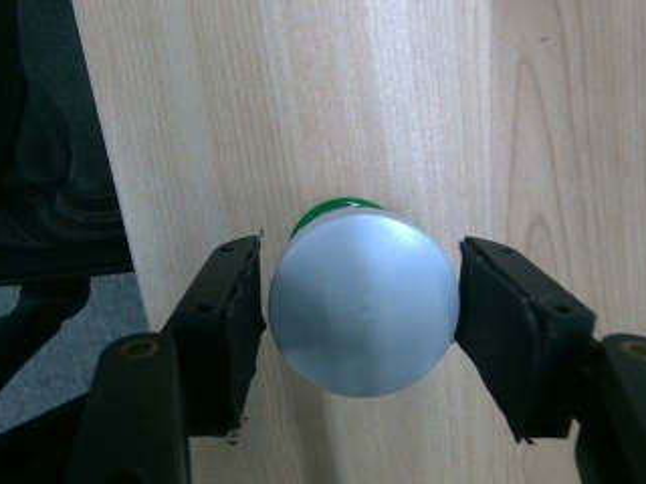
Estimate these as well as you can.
What's the depth to the spot at (489, 91), in inches? Round it. -> 5
whats closer to the camera the spot at (126, 426) or the spot at (85, 25) -> spot at (126, 426)
Camera distance of the spot at (273, 194), in inches? Round it. -> 6
